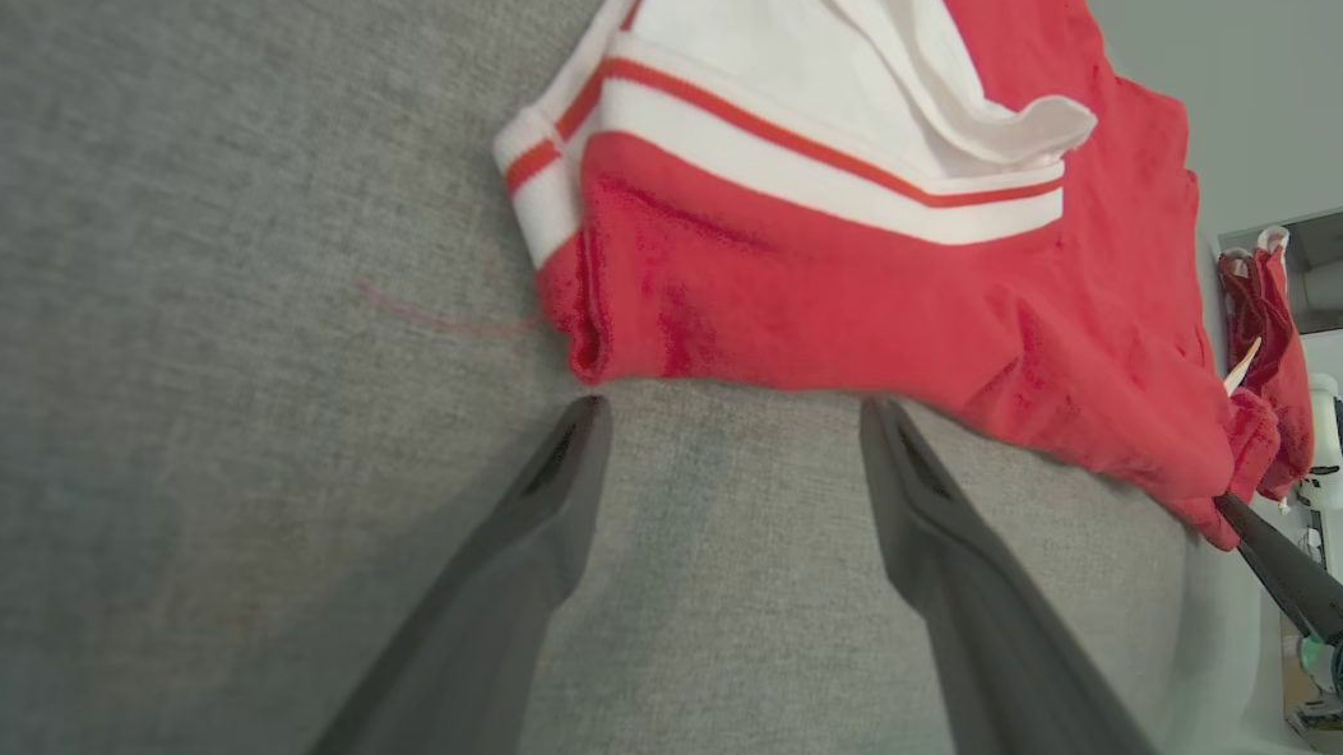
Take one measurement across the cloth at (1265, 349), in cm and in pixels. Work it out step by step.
True size ≈ 19.0 cm
Edge pixels: (1252, 252), (1286, 493)
Size in the image = √((1286 − 1252)² + (493 − 252)²) = 243 px
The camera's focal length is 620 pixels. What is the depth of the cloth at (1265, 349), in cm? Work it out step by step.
Distance = focal length × true size / size in the image = 620 × 19.0 / 243 = 48.5 cm
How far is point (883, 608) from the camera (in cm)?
15.9
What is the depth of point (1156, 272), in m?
0.30
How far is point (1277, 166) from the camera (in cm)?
94.1
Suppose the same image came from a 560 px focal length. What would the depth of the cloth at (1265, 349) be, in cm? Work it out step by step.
Distance = focal length × true size / size in the image = 560 × 19.0 / 243 = 43.8 cm
